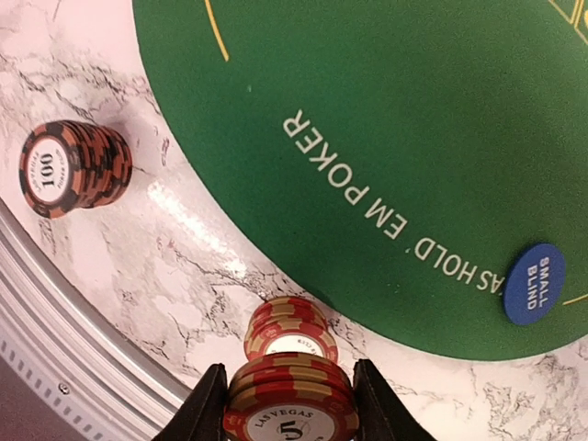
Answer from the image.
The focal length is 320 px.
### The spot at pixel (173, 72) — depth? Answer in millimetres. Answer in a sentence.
The spot at pixel (173, 72) has a depth from the camera of 127 millimetres.

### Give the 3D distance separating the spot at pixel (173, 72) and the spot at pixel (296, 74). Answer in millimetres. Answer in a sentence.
Taking depth into account, the spot at pixel (173, 72) and the spot at pixel (296, 74) are 56 millimetres apart.

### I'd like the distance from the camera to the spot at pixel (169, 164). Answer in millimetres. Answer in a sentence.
From the viewpoint of this photo, the spot at pixel (169, 164) is 138 millimetres away.

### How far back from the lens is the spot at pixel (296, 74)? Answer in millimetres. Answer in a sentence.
In camera coordinates, the spot at pixel (296, 74) has a depth of 126 millimetres.

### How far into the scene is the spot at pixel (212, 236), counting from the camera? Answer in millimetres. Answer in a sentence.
The photo places the spot at pixel (212, 236) at a depth of 144 millimetres.

